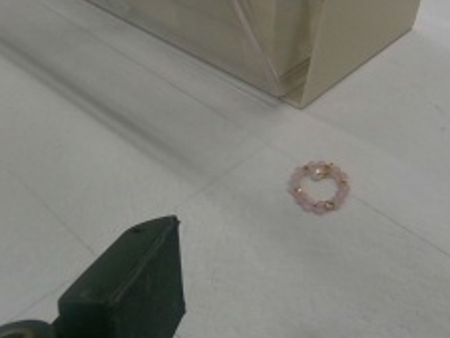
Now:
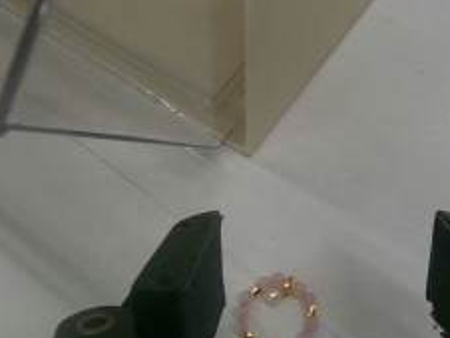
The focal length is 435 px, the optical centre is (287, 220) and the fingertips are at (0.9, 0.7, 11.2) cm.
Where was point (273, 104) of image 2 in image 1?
[323, 77]
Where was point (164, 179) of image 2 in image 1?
[242, 114]
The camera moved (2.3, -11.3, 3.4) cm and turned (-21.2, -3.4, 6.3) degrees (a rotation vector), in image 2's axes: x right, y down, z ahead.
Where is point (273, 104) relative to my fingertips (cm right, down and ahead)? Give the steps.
In image 1: (323, 77)
Lens distortion: small
Without the rotation = (323, 77) rotated by (21.2, 3.4, -6.3) degrees = (331, -145)
Shift in y = -145 - 104 = -249 px
Pixels from centre = -145 - 220 = -365 px
Depth = (focal length * move down - pixels from centre * move ahead) / shift = (435 * (-11.3) - (-365) * 3.4) / (-249) = (-4915.5 - (-1241)) / (-249) = -3674.5 / (-249) = 14.8 cm
Right of the camera = (x - centre x) * depth / focal length = (273 - 287) * 14.8 / 435 = -0.5 cm
Down from the camera = (y - centre y) * depth / focal length = (104 - 220) * 14.8 / 435 = -3.9 cm
Offset = (right, down, depth) - fingertips = (-0.5, -3.9, 14.8) - (0.9, 0.7, 11.2) = (-1.4, -4.6, 3.6) cm
Would closing now pinch that exact spot? no
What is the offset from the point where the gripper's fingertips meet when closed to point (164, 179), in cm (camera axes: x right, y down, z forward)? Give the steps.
In image 1: (242, 114)
Lens distortion: small
Without the rotation = (242, 114) rotated by (21.2, 3.4, -6.3) degrees = (239, -76)
Shift in y = -76 - 179 = -255 px
Pixels from centre = -76 - 220 = -296 px
Depth = (focal length * move down - pixels from centre * move ahead) / shift = (435 * (-11.3) - (-296) * 3.4) / (-255) = (-4915.5 - (-1006.4)) / (-255) = -3909.1 / (-255) = 15.3 cm
Right of the camera = (x - centre x) * depth / focal length = (164 - 287) * 15.3 / 435 = -4.3 cm
Down from the camera = (y - centre y) * depth / focal length = (179 - 220) * 15.3 / 435 = -1.4 cm
Offset = (right, down, depth) - fingertips = (-4.3, -1.4, 15.3) - (0.9, 0.7, 11.2) = (-5.2, -2.1, 4.1) cm
Would closing now pinch that exact spot? no
